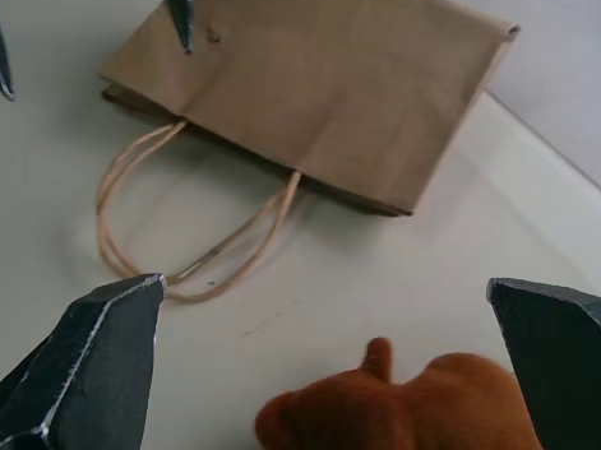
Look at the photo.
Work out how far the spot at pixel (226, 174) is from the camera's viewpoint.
approximately 27.5 cm
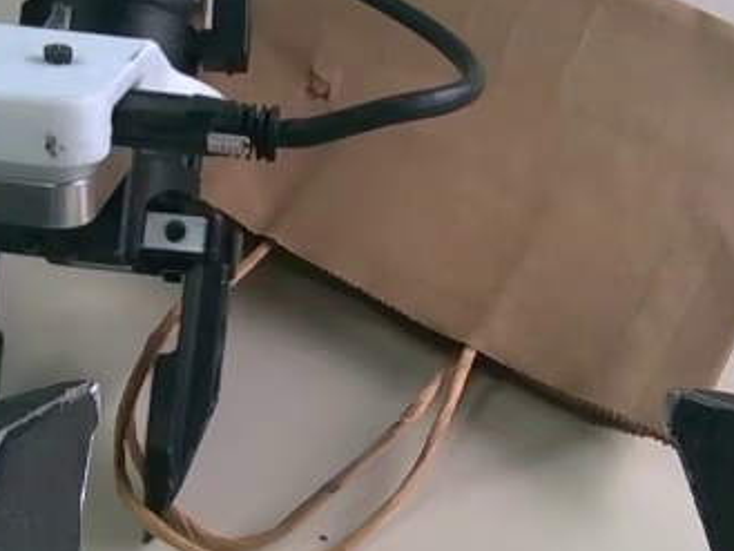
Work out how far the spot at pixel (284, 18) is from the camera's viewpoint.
approximately 31.1 cm
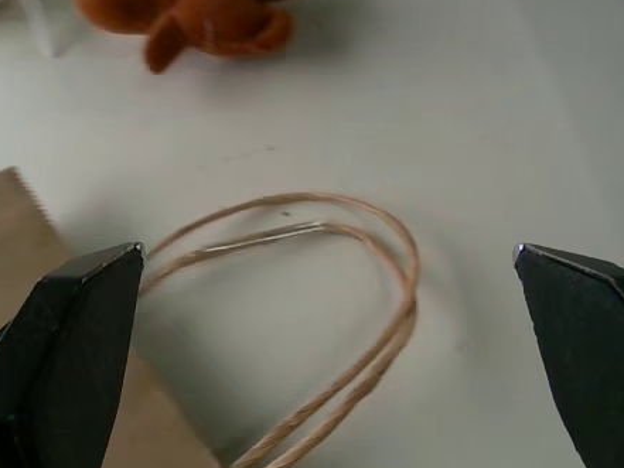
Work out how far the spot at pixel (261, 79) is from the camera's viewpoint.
approximately 23.7 cm
